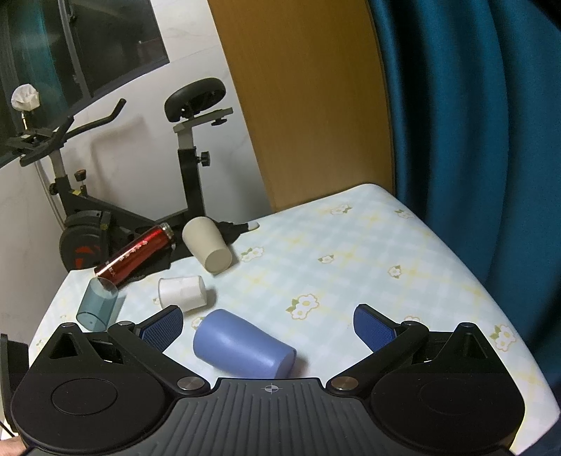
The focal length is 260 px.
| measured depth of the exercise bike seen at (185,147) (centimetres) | 81.1 |
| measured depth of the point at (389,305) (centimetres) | 32.0 |
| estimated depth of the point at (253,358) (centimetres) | 25.4 |
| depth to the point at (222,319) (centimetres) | 29.2 |
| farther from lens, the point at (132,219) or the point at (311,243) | point at (132,219) |
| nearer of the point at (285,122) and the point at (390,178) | point at (285,122) |
